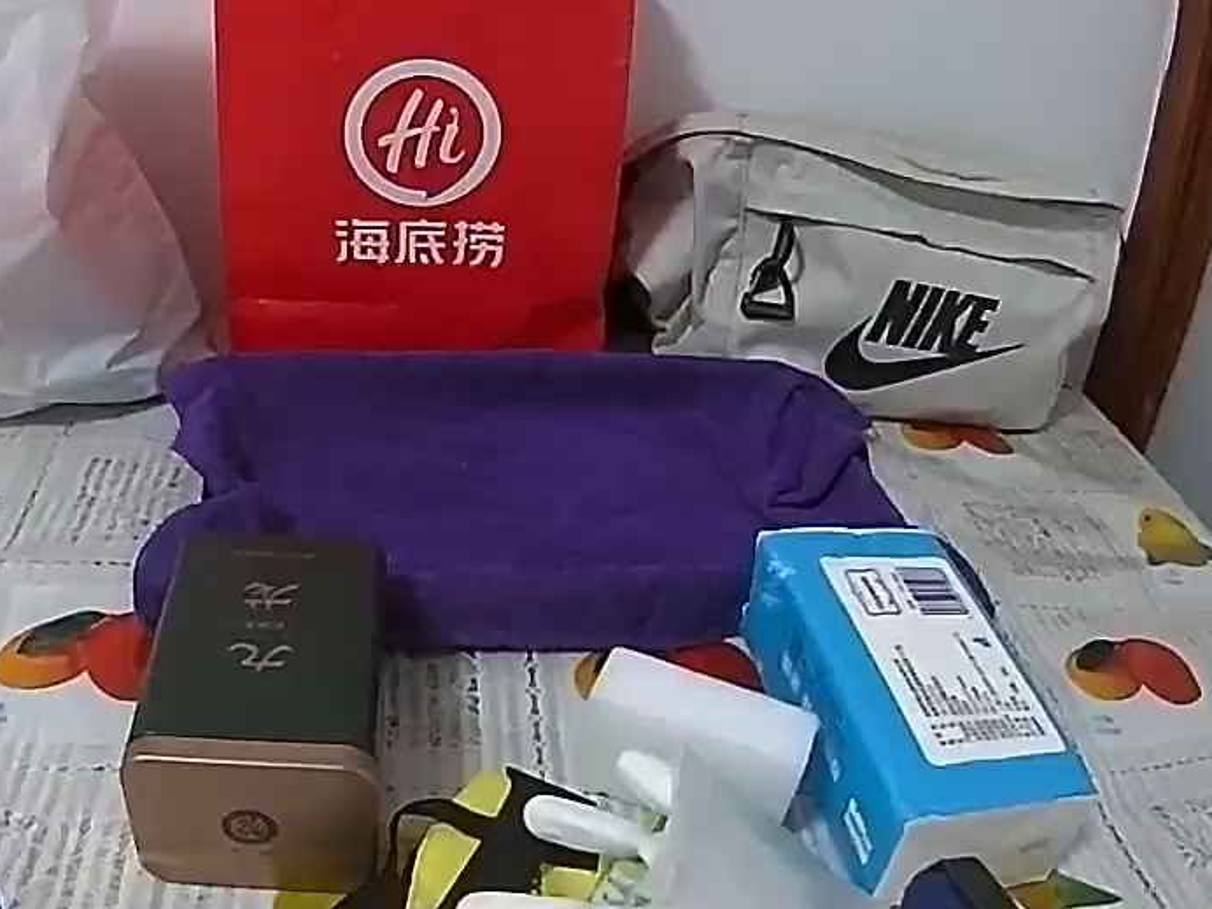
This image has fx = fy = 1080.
In the photo, does the spread purple towel at 507,508 lie right or left of the blue tissue pack? left
From the camera's view, does the dark tin box at 261,718 sit to the right or to the left of the grey waist bag at 892,281? left
Which way along the image's horizontal axis does the white sponge block at 690,727 need to go to meet the dark tin box at 261,718? Reply with left or right. left
